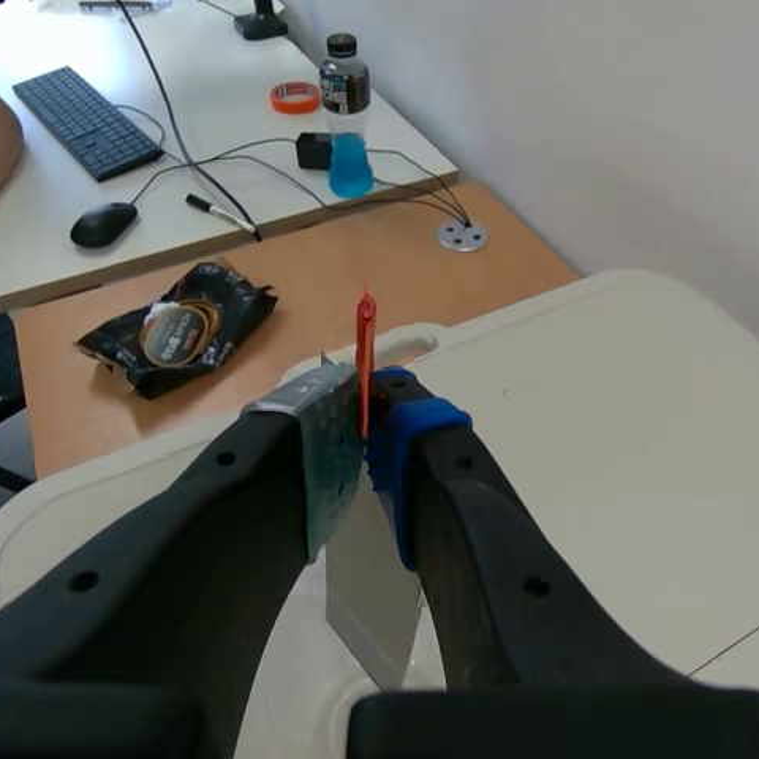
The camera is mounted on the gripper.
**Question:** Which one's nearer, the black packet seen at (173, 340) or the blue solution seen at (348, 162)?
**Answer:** The black packet.

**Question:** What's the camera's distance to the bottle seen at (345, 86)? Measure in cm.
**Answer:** About 81.9 centimeters.

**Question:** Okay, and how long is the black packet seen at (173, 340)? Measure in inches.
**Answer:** About 7.1 inches.

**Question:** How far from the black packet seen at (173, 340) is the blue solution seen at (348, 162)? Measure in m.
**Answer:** About 0.394 meters.

